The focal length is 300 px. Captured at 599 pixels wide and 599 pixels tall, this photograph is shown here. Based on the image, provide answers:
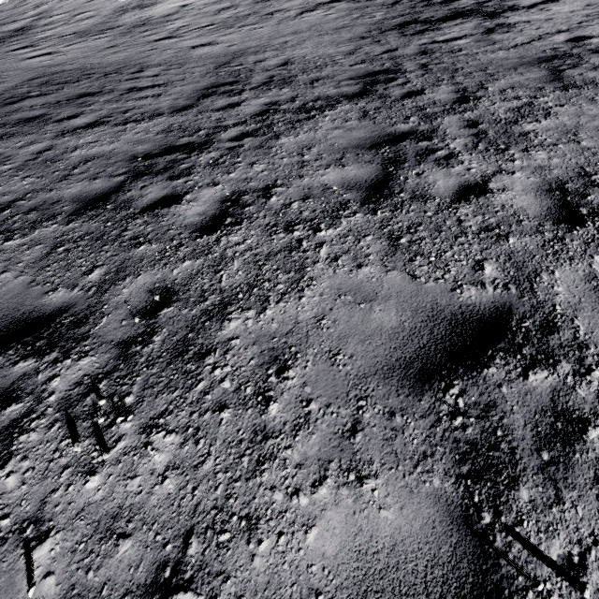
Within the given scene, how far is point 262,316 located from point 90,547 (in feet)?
6.01

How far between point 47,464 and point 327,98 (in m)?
7.75

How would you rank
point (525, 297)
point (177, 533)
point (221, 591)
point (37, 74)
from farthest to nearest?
point (37, 74), point (525, 297), point (177, 533), point (221, 591)

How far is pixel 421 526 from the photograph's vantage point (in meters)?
1.66

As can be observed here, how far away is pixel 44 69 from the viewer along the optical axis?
11.4 meters

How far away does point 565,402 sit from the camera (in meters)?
2.02

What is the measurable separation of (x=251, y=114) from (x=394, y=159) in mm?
3651

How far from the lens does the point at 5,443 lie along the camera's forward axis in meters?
2.16

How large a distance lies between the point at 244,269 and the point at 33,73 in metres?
14.7

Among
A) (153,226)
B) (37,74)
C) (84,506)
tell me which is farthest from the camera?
(37,74)

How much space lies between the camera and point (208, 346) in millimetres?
2541

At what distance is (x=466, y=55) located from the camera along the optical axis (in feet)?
26.9

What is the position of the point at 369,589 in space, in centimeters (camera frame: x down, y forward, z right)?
(147, 152, 35)

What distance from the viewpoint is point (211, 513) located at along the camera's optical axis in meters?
1.78

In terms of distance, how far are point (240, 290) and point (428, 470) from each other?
2106 millimetres

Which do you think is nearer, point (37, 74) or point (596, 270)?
point (596, 270)

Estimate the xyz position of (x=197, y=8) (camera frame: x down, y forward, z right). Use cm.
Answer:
(-1575, 1623, -556)

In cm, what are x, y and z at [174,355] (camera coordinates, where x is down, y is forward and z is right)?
(47, 251, -105)

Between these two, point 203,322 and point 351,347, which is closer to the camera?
point 351,347

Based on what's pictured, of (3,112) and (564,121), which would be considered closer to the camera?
(564,121)

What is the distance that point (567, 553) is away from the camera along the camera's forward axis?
154 centimetres

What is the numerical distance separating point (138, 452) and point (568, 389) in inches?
117

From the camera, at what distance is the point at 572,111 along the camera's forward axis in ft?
17.2
